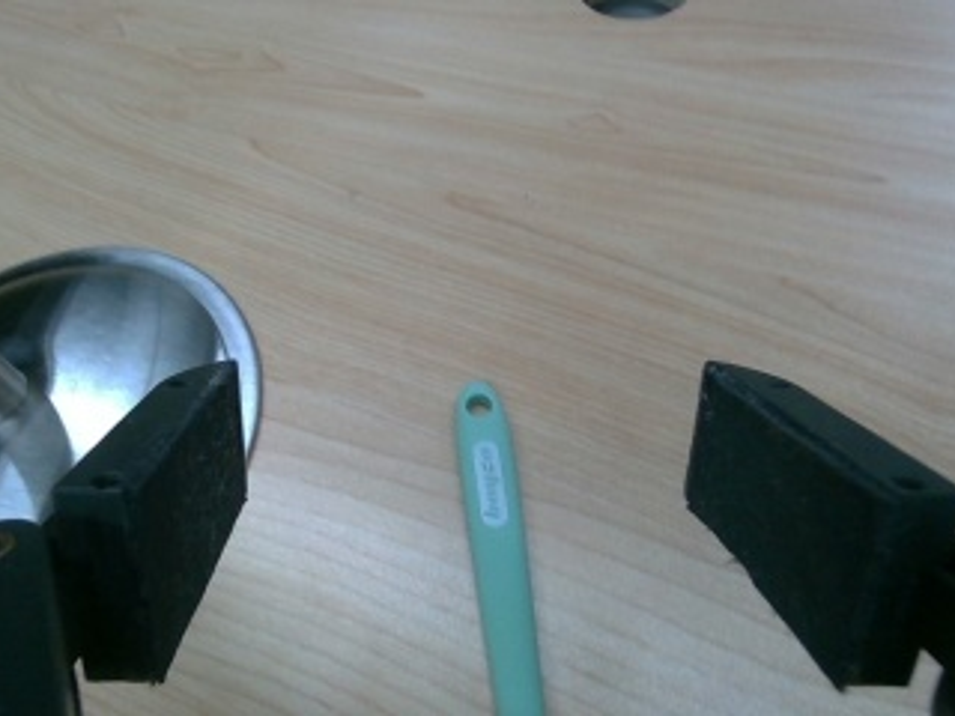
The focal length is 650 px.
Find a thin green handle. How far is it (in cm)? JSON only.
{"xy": [499, 550], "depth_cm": 16.4}
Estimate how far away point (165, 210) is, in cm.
25.6
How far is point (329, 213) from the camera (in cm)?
24.5
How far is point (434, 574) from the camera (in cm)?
16.9
